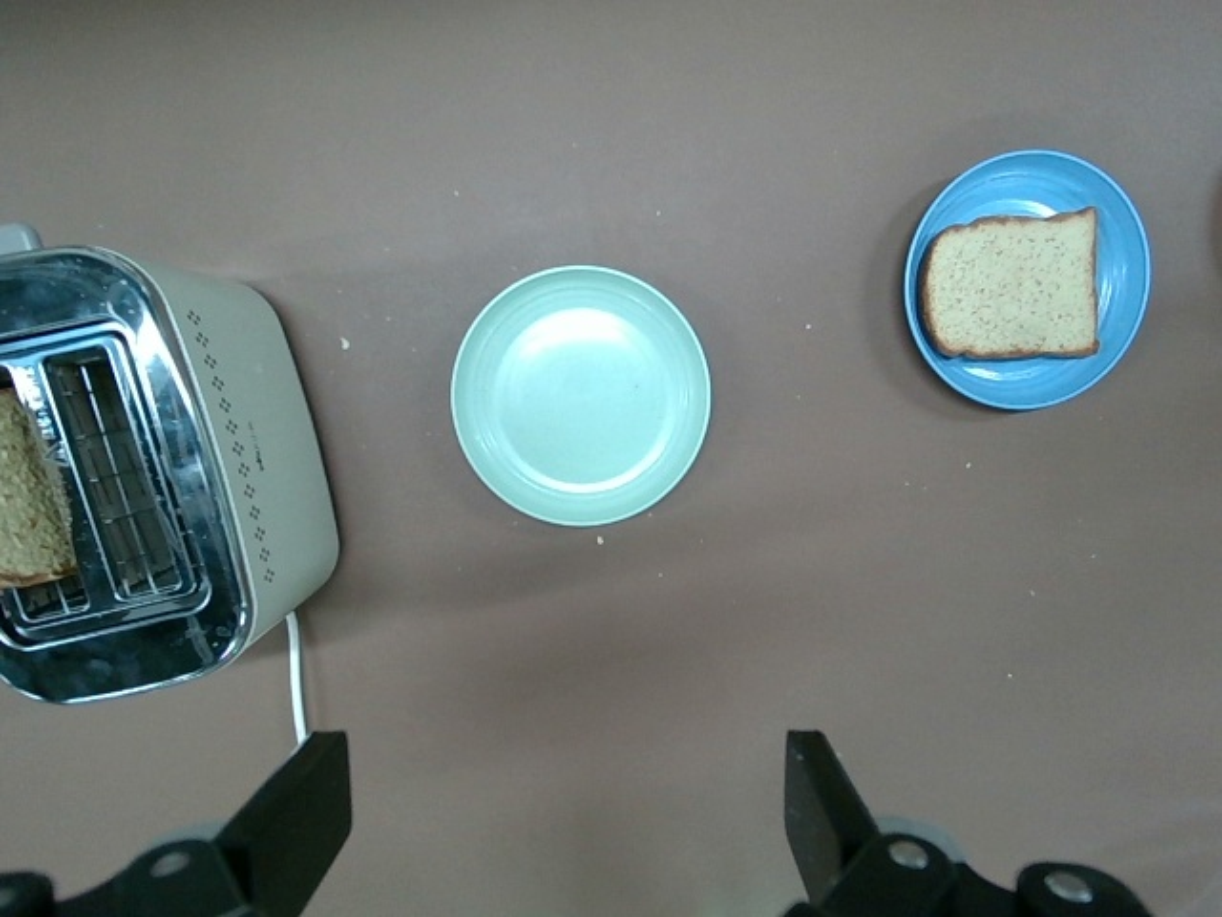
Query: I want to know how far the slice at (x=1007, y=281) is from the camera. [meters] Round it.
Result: roughly 0.57 m
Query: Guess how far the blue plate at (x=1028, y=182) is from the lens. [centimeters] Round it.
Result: roughly 58 cm
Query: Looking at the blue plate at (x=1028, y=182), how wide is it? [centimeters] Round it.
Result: roughly 19 cm
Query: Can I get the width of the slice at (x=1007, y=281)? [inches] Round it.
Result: roughly 5 in
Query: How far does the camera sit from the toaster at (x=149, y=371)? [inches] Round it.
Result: roughly 16 in
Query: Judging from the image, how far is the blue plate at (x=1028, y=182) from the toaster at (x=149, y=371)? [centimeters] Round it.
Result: roughly 63 cm
